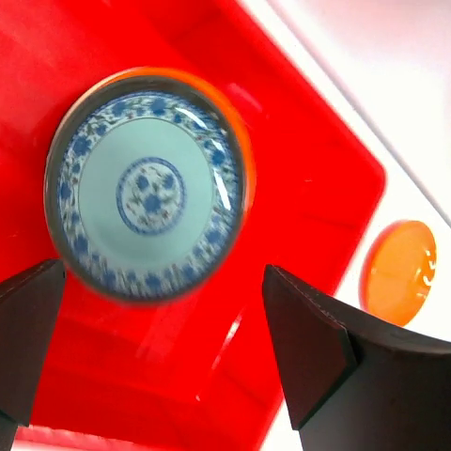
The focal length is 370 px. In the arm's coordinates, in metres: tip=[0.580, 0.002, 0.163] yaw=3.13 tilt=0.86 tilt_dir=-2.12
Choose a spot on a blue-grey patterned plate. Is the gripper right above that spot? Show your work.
Blue-grey patterned plate: at (145, 173)
Going straight down, the gripper lands at: (89, 232)
Gap right in the image ≈ 0.037 m
Gap up in the image ≈ 0.036 m
Image right, in the arm's axes = (cos(yaw), sin(yaw)) = (cos(3.13), sin(3.13)) = (-1.000, 0.012)
Image up, in the arm's axes = (-sin(yaw), cos(yaw)) = (-0.012, -1.000)
Move = gap right · image right + gap up · image up = 0.037 · (-1.000, 0.012) + 0.036 · (-0.012, -1.000) = (-0.037, -0.036) m
Target = tip + move = (0.580, 0.002) + (-0.037, -0.036) = (0.543, -0.034) m
Distance to move = √((-0.037)² + (-0.036)²) = 0.052 m
Lined up (within 0.02 m)? 0.052 ≥ 0.02, so no
